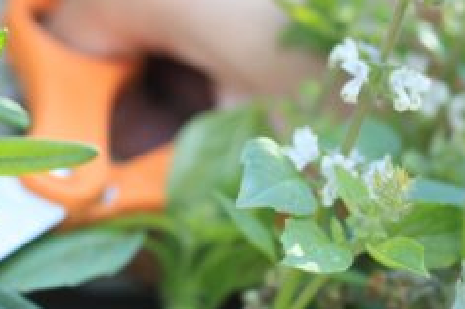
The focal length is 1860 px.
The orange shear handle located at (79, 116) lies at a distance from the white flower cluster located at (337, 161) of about 12.0cm.
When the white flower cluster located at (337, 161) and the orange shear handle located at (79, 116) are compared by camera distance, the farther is the orange shear handle.
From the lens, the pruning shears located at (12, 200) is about 44.2cm away.
